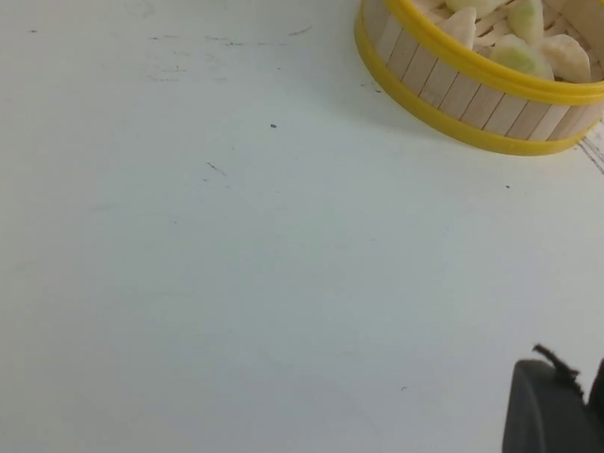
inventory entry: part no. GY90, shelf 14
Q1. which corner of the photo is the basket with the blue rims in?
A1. top right, but its rims are yellow

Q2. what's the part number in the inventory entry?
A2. GY90

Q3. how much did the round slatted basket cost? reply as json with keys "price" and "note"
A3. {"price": null, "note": "can't tell the price from a photo"}

Q4. Farther one, the steamer at (489, 106) or pixel (585, 446)?
A4. the steamer at (489, 106)

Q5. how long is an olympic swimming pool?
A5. an olympic swimming pool is 50 metres long.

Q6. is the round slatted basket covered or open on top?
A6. open, no lid on

